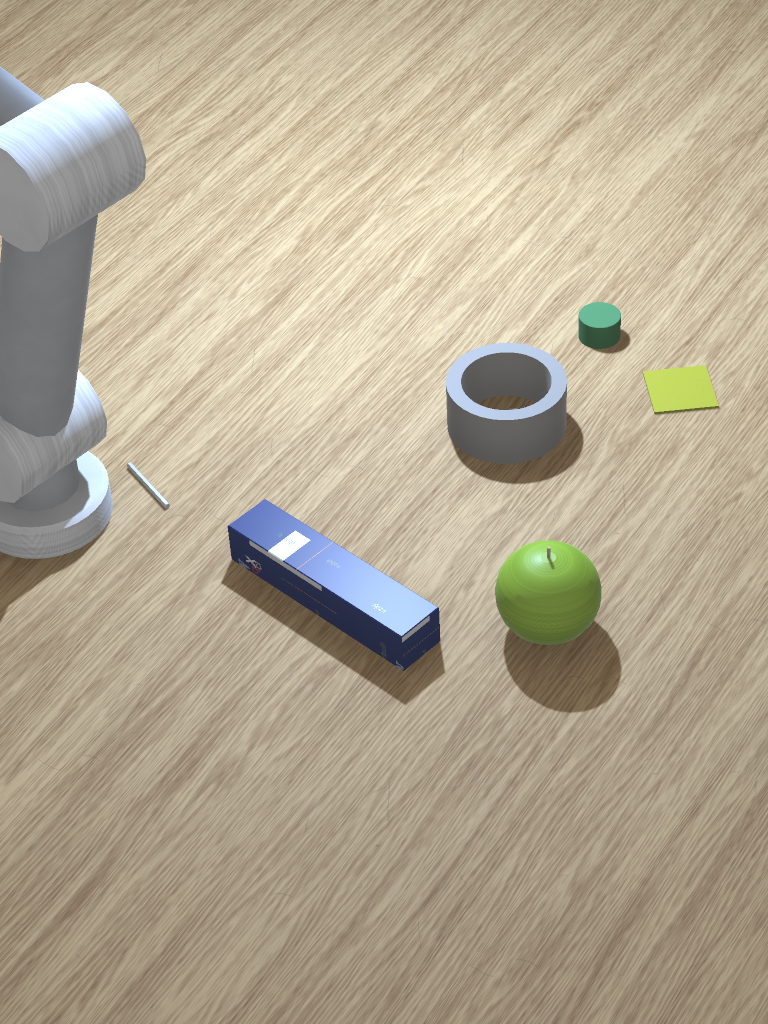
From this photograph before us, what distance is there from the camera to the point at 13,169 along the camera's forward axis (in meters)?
1.533

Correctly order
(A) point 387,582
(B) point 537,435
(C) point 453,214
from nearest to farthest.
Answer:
(A) point 387,582 → (B) point 537,435 → (C) point 453,214

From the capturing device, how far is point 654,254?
2117 millimetres

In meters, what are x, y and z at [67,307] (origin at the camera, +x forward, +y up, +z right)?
(1.665, 0.149, -0.230)

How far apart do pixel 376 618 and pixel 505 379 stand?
0.322 m

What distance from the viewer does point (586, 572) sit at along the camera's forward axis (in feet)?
5.651

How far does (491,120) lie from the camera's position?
7.519 feet

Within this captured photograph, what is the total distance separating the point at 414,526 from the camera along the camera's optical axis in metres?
1.862

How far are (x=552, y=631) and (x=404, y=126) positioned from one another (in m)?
0.752

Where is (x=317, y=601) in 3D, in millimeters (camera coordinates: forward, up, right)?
(1780, -70, -52)

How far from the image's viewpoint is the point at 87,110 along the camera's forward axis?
5.125 feet

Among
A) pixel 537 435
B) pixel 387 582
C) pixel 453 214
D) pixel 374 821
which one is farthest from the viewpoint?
pixel 453 214

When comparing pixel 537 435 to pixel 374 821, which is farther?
pixel 537 435

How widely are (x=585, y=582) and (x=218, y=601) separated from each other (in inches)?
11.68

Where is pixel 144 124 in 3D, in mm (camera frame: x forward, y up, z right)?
(2314, 392, -242)

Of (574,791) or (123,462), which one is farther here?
(123,462)

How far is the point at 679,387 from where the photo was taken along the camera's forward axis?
6.469 feet

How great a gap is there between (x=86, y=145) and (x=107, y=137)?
0.70 inches

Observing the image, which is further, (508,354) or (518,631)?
(508,354)

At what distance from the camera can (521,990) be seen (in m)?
1.526

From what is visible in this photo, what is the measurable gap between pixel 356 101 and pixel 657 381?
1.750ft

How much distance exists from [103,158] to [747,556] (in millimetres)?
612

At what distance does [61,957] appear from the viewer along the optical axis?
1.562 meters
